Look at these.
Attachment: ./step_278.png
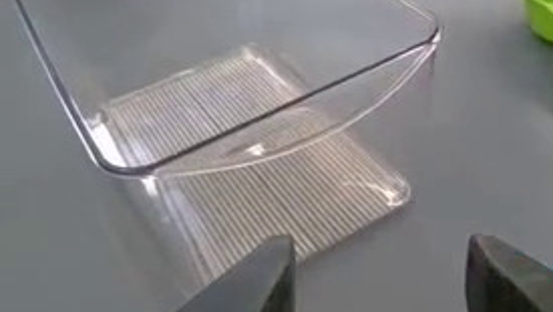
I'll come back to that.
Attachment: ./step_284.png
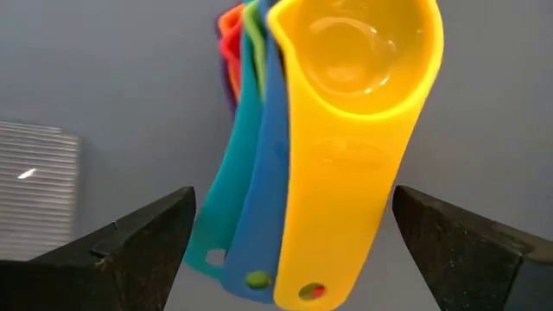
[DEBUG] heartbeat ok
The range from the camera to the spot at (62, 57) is 0.160 m.
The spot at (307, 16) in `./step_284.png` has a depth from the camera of 0.087 m.
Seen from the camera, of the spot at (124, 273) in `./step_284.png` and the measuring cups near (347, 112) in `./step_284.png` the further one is the measuring cups near (347, 112) in `./step_284.png`.
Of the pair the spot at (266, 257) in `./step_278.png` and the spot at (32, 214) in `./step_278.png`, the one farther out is the spot at (32, 214) in `./step_278.png`.
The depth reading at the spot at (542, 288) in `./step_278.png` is 0.083 m.
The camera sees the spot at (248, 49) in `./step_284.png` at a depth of 0.088 m.
